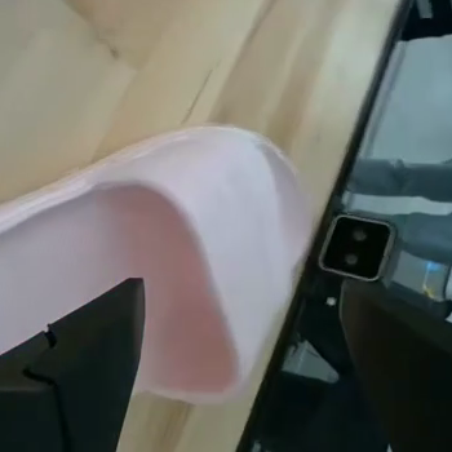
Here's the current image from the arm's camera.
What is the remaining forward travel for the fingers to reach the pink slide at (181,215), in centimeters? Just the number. 3
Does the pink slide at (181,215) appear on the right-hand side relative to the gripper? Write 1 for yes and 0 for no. 0
